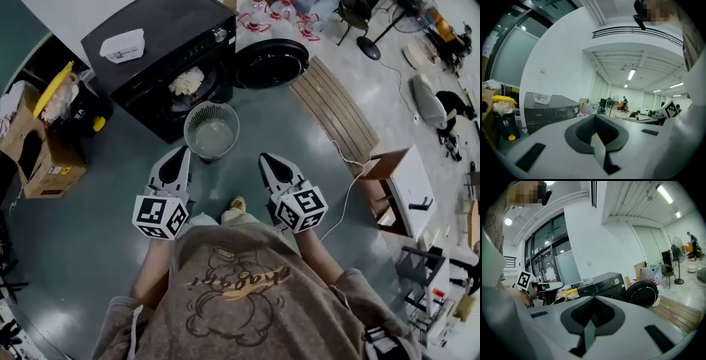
Let me check the distance from the spot at (x=602, y=91) to the machine near (x=550, y=111). Use feet. 13.5
From the spot at (x=620, y=76), how far is the spot at (x=605, y=97), in feet? 8.5
The spot at (x=600, y=112) vs the spot at (x=620, y=76), which is nearer the lens? spot at (x=600, y=112)
The spot at (x=604, y=66) or the spot at (x=605, y=97): which one is nearer the camera? spot at (x=604, y=66)
